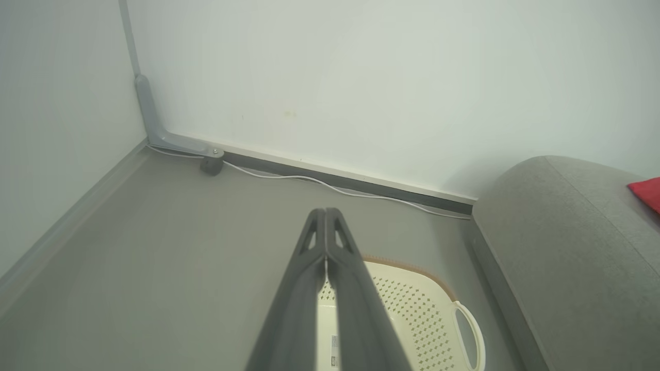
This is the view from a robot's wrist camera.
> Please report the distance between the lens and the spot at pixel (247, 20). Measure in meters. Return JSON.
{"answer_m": 0.54}
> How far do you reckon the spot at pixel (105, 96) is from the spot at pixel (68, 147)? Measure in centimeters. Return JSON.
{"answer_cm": 14}
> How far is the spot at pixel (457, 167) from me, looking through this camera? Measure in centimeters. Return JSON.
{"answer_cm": 78}
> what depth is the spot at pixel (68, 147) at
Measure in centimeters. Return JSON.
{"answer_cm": 46}
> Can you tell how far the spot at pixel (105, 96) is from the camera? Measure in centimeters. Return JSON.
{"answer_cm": 51}
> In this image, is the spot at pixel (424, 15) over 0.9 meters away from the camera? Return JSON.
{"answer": false}
